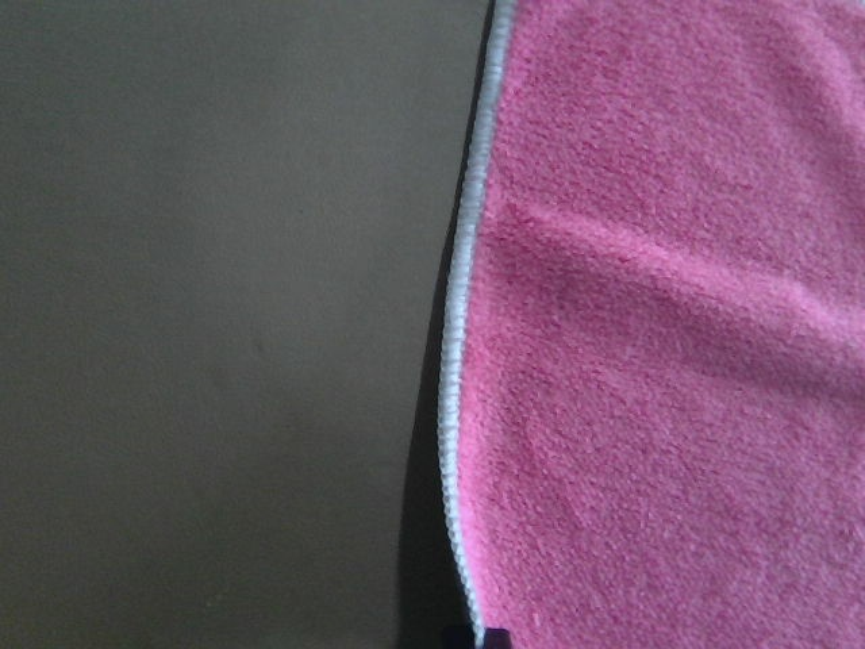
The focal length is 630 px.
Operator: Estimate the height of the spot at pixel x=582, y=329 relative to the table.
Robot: 0 mm.
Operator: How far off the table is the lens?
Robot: 169 mm.
